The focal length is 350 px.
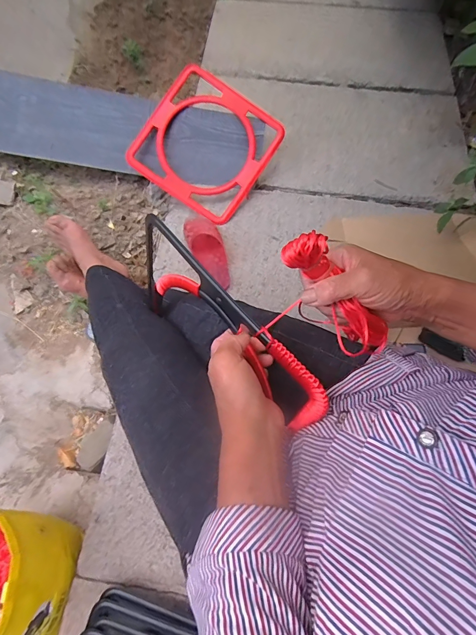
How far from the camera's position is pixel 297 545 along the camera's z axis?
26.9cm

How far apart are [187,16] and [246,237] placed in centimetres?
110.4

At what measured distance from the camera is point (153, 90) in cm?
124.6

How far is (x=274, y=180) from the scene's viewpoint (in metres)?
1.033

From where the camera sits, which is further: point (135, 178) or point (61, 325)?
point (135, 178)

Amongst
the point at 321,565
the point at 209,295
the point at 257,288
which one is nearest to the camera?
the point at 321,565

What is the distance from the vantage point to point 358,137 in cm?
104.9

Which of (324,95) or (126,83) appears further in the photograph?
(126,83)

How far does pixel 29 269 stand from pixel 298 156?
2.759 ft

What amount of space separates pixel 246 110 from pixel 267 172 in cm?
17.4

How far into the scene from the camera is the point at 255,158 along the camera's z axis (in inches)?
38.25

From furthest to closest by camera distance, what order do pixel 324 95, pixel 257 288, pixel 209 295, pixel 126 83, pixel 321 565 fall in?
pixel 126 83 → pixel 324 95 → pixel 257 288 → pixel 209 295 → pixel 321 565

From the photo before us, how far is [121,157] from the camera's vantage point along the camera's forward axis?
3.250 feet

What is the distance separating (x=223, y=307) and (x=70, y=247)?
579mm

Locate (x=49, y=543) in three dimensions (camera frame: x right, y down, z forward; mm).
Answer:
(-332, 397, 612)

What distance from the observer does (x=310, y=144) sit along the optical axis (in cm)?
106.7

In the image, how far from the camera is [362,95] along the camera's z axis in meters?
1.122

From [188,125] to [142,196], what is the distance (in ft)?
0.788

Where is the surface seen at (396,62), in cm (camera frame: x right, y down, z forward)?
(52.4, -84.3, 115.5)

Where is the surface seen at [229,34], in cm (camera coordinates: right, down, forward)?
(-3.1, -99.4, 122.3)

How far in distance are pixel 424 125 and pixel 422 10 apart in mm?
542

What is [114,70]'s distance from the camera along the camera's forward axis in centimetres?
128.3
